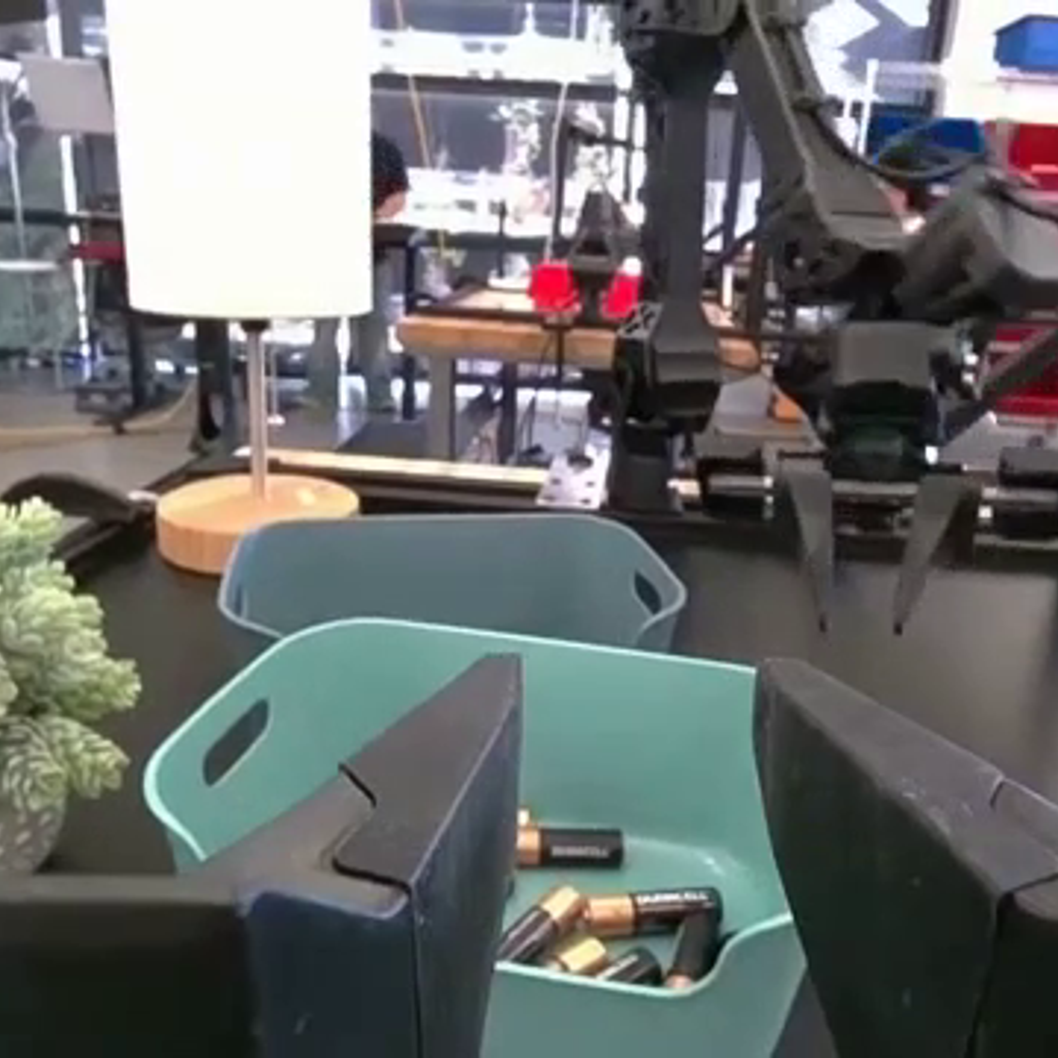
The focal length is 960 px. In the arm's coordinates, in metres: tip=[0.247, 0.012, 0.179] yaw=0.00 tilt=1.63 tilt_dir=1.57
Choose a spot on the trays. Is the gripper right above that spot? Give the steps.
Trays: at (624, 730)
Spot straight below the gripper: below the image
Error right in the image ~ 0.022 m
Error up in the image ~ 0.253 m
Image right, in the arm's axes = (cos(yaw), sin(yaw)) = (cos(0.00), sin(0.00)) = (1.000, 0.000)
Image up, in the arm's axes = (-sin(yaw), cos(yaw)) = (0.000, 1.000)
Move = error right * image right + error up * image up = 0.022 * (1.000, 0.000) + 0.253 * (0.000, 1.000) = (0.022, 0.253) m
New position = tip + move = (0.247, 0.012) + (0.022, 0.253) = (0.269, 0.265) m
Distance to move = sqrt(0.022**2 + 0.253**2) = 0.254 m
Lined up (within 0.02 m)? 0.254 >= 0.02, so no
